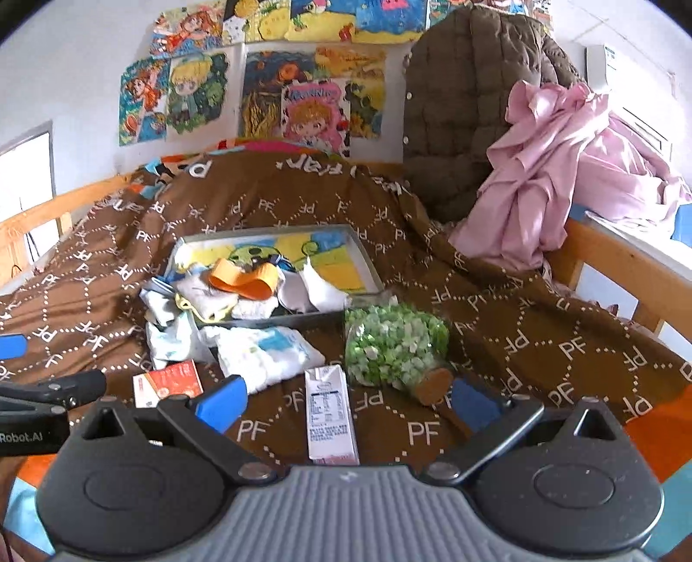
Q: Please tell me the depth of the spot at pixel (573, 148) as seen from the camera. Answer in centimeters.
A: 41.7 centimeters
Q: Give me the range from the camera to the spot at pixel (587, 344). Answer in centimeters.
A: 27.7 centimeters
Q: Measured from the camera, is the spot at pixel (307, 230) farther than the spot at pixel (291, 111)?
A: no
